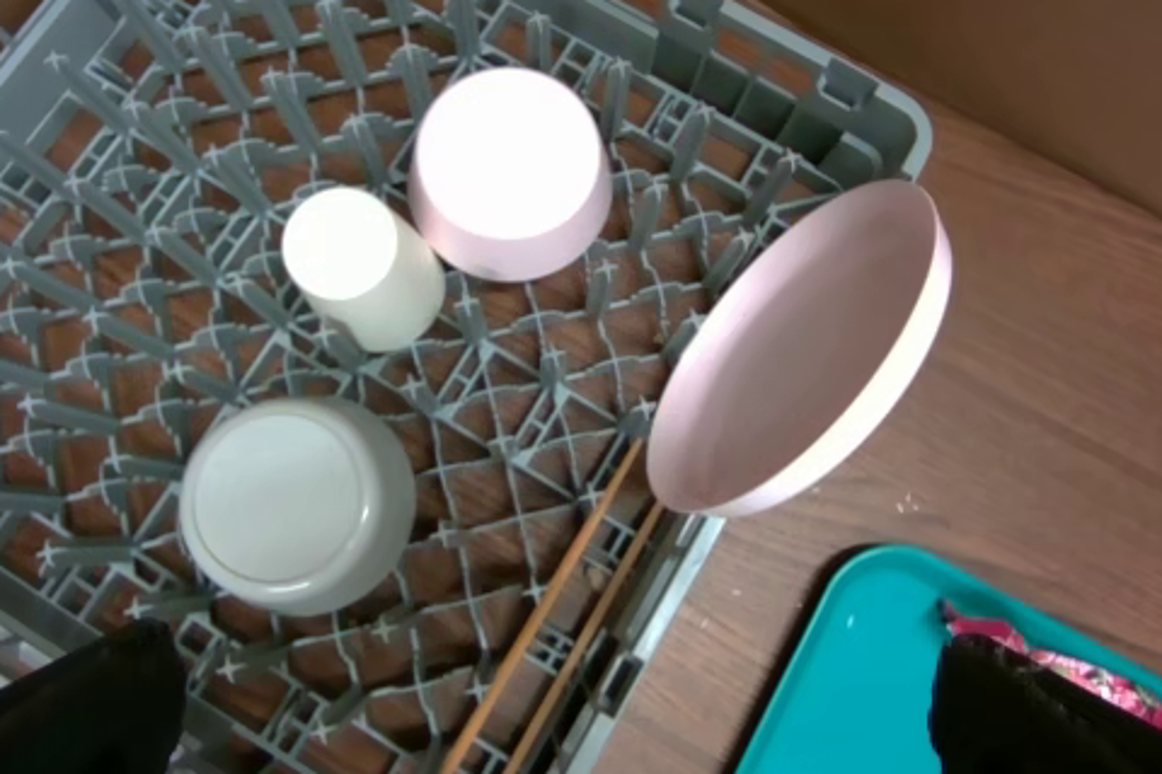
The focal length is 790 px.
- width (the white cup at x=298, y=480): 11.1 cm
- width (the pale-pink dish at x=507, y=175): 10.4 cm
- camera range to the white cup at x=298, y=480: 37.8 cm
- depth of the teal serving tray: 45.1 cm
